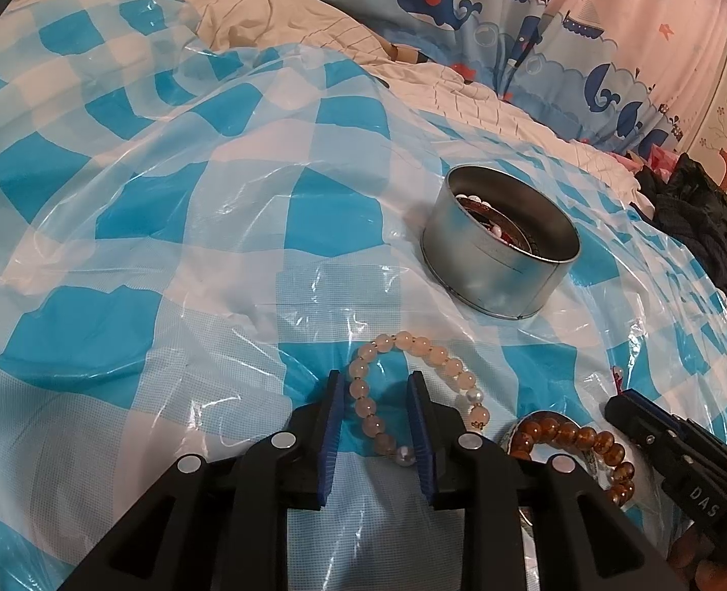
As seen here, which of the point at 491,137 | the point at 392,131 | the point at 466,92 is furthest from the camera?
the point at 466,92

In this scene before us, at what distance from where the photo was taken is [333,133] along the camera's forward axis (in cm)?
18.8

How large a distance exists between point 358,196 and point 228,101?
131mm

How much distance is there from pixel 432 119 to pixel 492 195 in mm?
334

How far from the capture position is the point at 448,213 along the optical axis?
165 mm

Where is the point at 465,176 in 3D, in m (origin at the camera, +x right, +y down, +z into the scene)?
(0.070, -0.082, 0.198)

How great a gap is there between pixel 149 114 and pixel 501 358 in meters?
0.33

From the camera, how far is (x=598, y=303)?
20.2 centimetres

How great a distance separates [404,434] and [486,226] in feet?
0.53

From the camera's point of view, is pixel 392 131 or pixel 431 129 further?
pixel 431 129

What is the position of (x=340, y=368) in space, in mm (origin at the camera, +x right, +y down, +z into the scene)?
(-9, 28, 118)

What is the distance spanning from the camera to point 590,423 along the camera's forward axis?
12.3 centimetres

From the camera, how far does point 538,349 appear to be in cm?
14.9

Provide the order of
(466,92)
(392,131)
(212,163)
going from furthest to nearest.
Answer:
(466,92) → (392,131) → (212,163)

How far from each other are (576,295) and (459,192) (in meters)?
0.12

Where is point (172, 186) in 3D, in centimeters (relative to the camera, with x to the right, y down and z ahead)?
(-10.2, -5.9, 13.9)

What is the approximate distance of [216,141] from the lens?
0.17 metres

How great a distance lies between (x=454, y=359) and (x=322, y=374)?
56mm

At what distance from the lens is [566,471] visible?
58 millimetres

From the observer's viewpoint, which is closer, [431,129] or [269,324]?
[269,324]

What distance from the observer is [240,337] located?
0.11 metres

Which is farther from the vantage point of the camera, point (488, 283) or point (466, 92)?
point (466, 92)

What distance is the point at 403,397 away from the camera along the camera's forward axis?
0.11 meters
